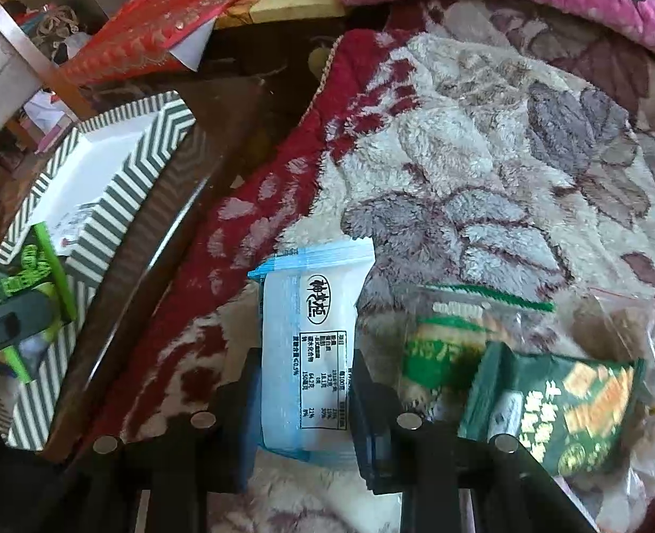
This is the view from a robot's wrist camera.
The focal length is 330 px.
true distance the spot at (374,44) to the white-and-blue packet seen at (309,353) ... 0.272 metres.
the spot at (35,289) depth (from camera) ... 0.103 metres.
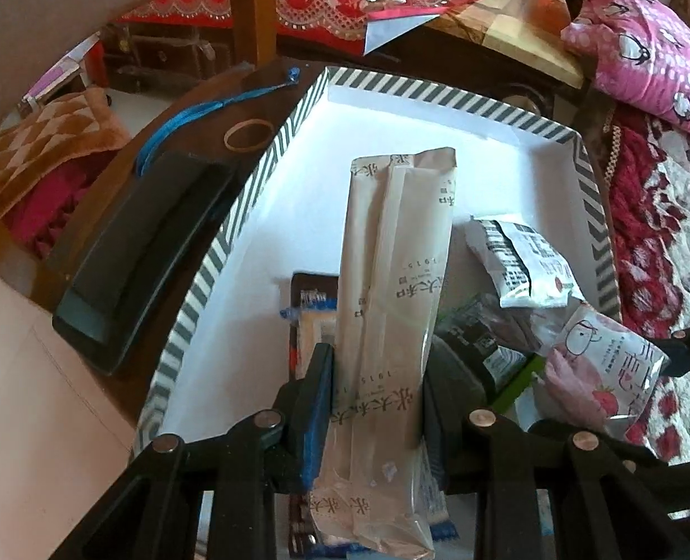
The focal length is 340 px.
true distance the striped tray seen at (489,103) to the spot at (379,489) ... 0.275 metres.
the spot at (161,44) depth (from camera) ... 0.698 metres.
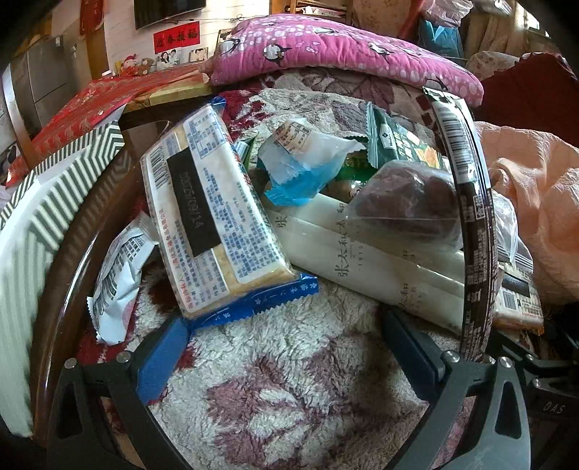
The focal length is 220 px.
true distance the long cream pack seen at (365,250) to the blue-edged cracker pack seen at (213,217) ... 0.071 metres.
the spot at (401,278) depth (from camera) ... 0.096 metres.
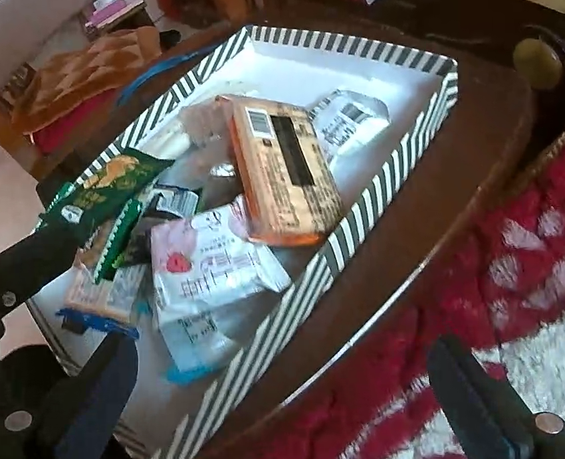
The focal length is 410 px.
true distance the dark wooden stool seen at (488,138) to the spot at (496,344) ... 0.149 metres.
the dark wooden stool seen at (488,138) depth (from camera) ... 0.267 metres.
